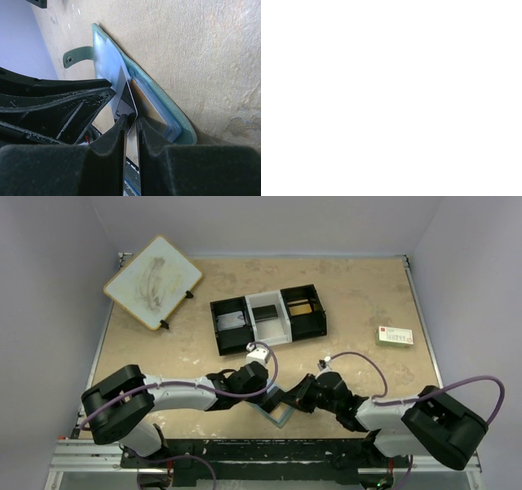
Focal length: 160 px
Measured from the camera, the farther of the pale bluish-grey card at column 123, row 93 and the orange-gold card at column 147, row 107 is the pale bluish-grey card.
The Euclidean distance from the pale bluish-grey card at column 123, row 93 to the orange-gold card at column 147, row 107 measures 1.5in.
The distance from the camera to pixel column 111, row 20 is 6.0in.
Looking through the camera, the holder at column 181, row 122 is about 4.5in away.
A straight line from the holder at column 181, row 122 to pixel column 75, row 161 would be 3.7in long.
